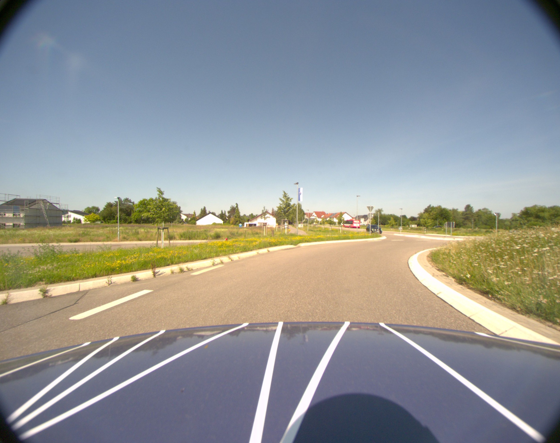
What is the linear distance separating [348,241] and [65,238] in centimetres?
3082

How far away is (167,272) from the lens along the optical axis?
6.29 m

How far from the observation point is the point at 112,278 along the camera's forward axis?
5.51 meters

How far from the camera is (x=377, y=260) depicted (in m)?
8.64

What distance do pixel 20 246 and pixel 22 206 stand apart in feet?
177

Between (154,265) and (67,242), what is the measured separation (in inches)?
954

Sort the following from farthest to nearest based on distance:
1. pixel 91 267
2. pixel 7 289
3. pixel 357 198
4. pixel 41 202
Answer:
pixel 41 202 → pixel 357 198 → pixel 91 267 → pixel 7 289

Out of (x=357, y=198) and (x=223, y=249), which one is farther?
(x=357, y=198)

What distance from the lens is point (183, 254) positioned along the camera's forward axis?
885cm

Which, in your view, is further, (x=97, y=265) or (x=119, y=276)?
(x=97, y=265)

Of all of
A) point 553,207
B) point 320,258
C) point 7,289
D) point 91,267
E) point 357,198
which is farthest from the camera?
point 553,207

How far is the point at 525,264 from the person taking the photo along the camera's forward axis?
14.4 ft

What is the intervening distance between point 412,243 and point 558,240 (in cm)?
1115

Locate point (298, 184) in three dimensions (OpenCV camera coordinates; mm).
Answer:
(1947, -4490, 22614)

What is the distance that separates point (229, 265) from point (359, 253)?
7211mm

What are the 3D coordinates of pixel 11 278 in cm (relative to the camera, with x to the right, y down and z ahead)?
(-636, 128, 464)

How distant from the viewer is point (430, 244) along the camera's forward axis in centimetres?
1619

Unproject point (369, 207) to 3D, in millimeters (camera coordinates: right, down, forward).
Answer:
(9948, -1832, 22039)

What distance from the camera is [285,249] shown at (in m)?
12.4

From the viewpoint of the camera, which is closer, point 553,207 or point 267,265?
point 267,265

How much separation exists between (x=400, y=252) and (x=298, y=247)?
6.00 meters

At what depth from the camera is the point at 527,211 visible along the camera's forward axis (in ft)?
251

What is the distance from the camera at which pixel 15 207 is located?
5135 centimetres
